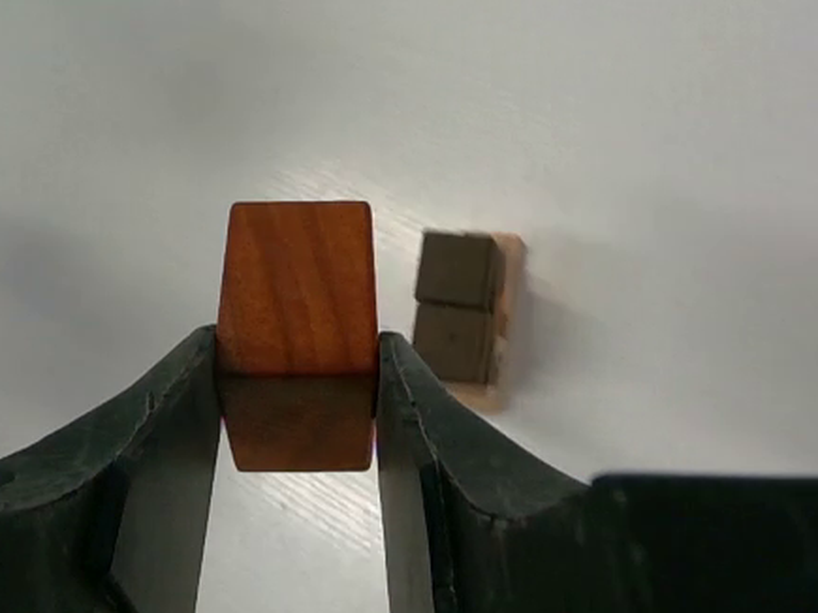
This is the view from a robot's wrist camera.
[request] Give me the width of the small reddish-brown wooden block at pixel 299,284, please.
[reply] 29 millimeters
